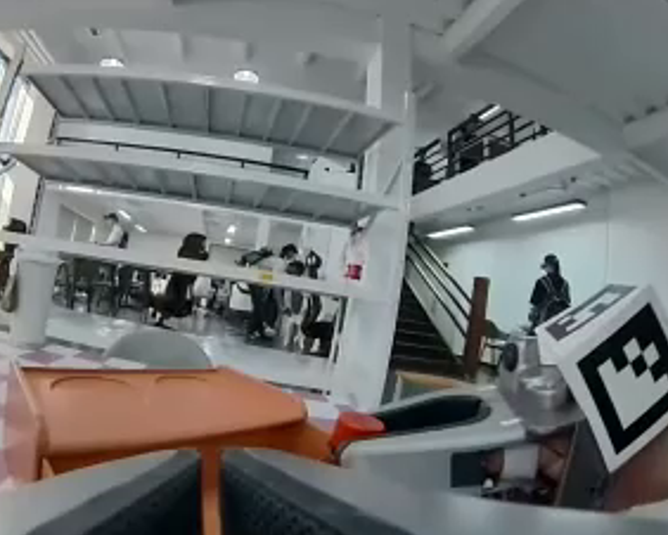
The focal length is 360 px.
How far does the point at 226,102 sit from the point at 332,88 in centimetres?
547.4

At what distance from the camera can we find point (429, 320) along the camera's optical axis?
5.621 m

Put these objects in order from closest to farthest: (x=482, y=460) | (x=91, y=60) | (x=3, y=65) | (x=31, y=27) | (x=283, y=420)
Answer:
1. (x=482, y=460)
2. (x=283, y=420)
3. (x=31, y=27)
4. (x=3, y=65)
5. (x=91, y=60)

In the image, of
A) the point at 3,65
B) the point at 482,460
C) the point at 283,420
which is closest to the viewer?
the point at 482,460

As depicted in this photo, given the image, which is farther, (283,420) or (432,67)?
(432,67)

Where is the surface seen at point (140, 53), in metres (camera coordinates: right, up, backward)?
(-3.573, 4.473, -5.870)

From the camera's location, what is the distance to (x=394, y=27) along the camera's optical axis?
7.455 ft

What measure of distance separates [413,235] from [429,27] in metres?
4.632

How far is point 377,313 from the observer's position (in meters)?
2.070

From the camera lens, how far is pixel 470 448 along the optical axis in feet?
0.563

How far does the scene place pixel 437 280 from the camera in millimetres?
5968

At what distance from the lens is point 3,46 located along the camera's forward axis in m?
3.905

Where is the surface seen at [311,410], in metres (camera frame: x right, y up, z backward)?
(-0.028, -0.234, -0.571)

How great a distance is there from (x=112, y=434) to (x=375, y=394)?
1861mm

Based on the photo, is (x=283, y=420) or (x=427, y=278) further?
(x=427, y=278)

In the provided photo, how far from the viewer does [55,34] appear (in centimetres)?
444.5

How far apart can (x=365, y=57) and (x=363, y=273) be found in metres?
1.529

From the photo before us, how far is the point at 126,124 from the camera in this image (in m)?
1.853

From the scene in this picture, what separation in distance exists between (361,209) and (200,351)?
1.279 m

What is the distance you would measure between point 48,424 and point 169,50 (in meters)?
7.798

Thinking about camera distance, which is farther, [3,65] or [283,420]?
[3,65]

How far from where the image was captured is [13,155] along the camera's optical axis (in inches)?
45.42

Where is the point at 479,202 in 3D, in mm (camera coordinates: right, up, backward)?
(2235, 972, -5616)
